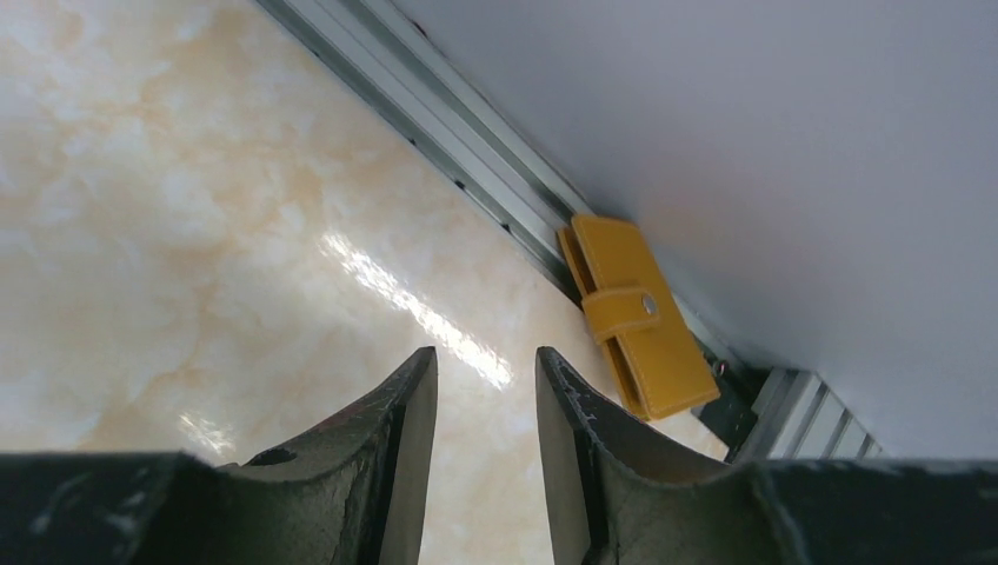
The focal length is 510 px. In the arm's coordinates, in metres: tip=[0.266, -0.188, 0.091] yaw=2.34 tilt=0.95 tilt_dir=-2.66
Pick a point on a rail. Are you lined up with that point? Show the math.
Rail: at (471, 177)
Going straight down, the gripper lands at: (422, 337)
Offset right in the picture ≈ 0.028 m
Offset up in the picture ≈ 0.076 m
Picture right, in the arm's axes = (cos(yaw), sin(yaw)) = (cos(2.34), sin(2.34)) = (-0.696, 0.718)
Picture up, in the arm's axes = (-sin(yaw), cos(yaw)) = (-0.718, -0.696)
Move = offset right × picture right + offset up × picture up = 0.028 × (-0.696, 0.718) + 0.076 × (-0.718, -0.696) = (-0.074, -0.033) m
New position = tip + move = (0.266, -0.188) + (-0.074, -0.033) = (0.192, -0.221) m
Distance to move = √((-0.074)² + (-0.033)²) = 0.081 m
Lined up (within 0.02 m)? 0.081 ≥ 0.02, so no
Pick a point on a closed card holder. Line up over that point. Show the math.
Closed card holder: at (637, 316)
Going straight down, the gripper lands at: (422, 337)
Offset right in the picture ≈ 0.099 m
Offset up in the picture ≈ 0.010 m
Picture right, in the arm's axes = (cos(yaw), sin(yaw)) = (cos(2.34), sin(2.34)) = (-0.696, 0.718)
Picture up, in the arm's axes = (-sin(yaw), cos(yaw)) = (-0.718, -0.696)
Move = offset right × picture right + offset up × picture up = 0.099 × (-0.696, 0.718) + 0.010 × (-0.718, -0.696) = (-0.076, 0.064) m
New position = tip + move = (0.266, -0.188) + (-0.076, 0.064) = (0.190, -0.124) m
Distance to move = √((-0.076)² + 0.064²) = 0.099 m
Lined up before the move (within 0.02 m)? 0.099 ≥ 0.02, so no
